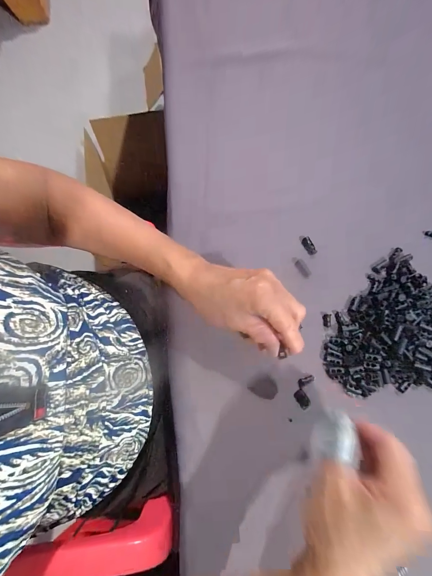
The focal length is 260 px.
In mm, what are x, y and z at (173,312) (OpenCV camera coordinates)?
(-54, 32, 317)

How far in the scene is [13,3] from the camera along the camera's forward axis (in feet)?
3.68

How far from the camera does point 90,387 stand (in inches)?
9.80

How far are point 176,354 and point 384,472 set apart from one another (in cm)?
21.6

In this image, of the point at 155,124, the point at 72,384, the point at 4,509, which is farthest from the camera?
the point at 155,124

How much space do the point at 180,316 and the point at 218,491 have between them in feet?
0.67

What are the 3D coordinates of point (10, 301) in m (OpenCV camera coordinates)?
(-0.163, 0.011, 0.194)

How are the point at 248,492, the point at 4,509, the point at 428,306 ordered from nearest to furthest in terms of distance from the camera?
the point at 4,509
the point at 248,492
the point at 428,306

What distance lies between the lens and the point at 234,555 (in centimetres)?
23.6

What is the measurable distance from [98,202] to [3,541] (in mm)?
314

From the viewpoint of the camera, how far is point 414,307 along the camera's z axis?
31.9 centimetres

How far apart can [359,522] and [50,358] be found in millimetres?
266

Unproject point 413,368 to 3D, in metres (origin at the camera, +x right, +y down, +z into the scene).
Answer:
(0.222, 0.094, 0.301)

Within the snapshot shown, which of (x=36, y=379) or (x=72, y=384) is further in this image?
(x=72, y=384)

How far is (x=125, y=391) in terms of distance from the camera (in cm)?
27.5

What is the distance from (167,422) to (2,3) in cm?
177.2

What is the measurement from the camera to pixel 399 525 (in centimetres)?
16.0

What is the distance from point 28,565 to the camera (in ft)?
0.77

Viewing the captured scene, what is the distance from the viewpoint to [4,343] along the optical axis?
179 millimetres

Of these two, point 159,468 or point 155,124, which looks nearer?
point 159,468

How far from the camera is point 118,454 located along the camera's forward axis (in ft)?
0.90

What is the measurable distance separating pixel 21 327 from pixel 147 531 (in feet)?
0.94

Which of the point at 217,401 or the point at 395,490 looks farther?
the point at 217,401
